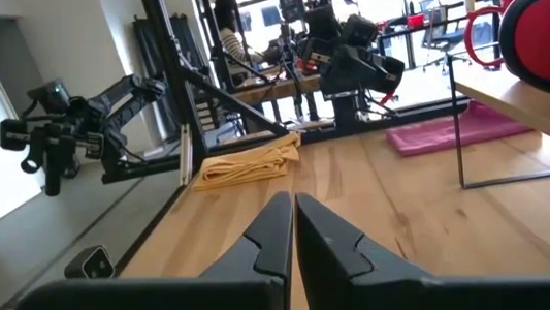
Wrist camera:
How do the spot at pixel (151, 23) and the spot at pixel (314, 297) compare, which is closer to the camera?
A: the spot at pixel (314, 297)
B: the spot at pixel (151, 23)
A
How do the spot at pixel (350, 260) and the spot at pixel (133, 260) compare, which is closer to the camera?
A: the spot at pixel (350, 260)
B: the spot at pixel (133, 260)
A
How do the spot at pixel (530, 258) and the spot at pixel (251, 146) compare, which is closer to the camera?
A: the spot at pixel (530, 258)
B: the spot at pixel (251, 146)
A
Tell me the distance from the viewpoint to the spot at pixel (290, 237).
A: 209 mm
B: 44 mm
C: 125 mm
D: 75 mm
D
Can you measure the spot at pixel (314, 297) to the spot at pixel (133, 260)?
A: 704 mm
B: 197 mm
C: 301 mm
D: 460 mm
D
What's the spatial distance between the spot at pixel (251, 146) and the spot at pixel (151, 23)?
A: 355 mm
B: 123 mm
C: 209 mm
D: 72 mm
A
